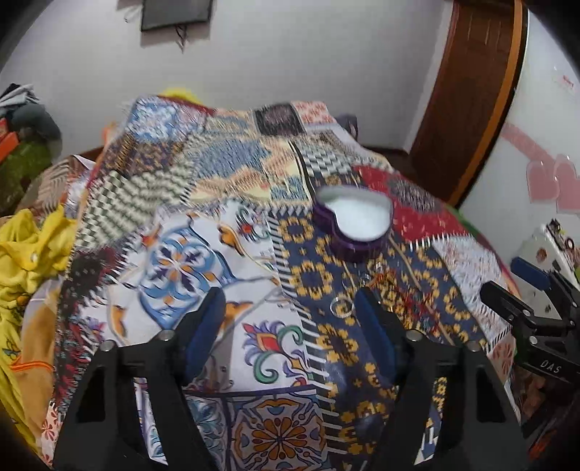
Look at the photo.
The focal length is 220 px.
Operator: The surface at (x=398, y=133) is it farther from camera than the surface at (x=440, y=369)?
Robot: yes
Operator: The surface at (x=139, y=113) is it farther from camera than the surface at (x=460, y=145)?
Robot: no
Operator: The surface at (x=397, y=63) is it farther from camera than the surface at (x=453, y=251)?
Robot: yes
Operator: what is distance of the surface at (x=174, y=71) to the camera
(Unit: mm)
Robot: 901 mm
Operator: Q: distance between the surface at (x=460, y=145) and the surface at (x=139, y=113) (mm)?
Robot: 2053 mm
